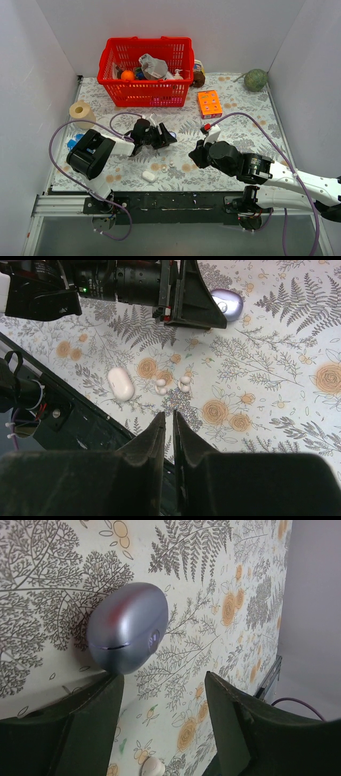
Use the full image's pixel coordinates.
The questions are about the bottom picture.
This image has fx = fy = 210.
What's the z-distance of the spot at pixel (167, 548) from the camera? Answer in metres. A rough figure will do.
Estimated at 0.17 metres.
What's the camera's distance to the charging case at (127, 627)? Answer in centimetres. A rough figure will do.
It's 11 centimetres away.
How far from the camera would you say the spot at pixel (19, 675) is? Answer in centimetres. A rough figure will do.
Around 10 centimetres.
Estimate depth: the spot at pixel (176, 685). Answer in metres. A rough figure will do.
Looks like 0.22 metres.
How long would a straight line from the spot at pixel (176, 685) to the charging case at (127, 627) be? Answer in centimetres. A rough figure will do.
roughly 12 centimetres
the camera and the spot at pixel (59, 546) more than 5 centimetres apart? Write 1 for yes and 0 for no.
1
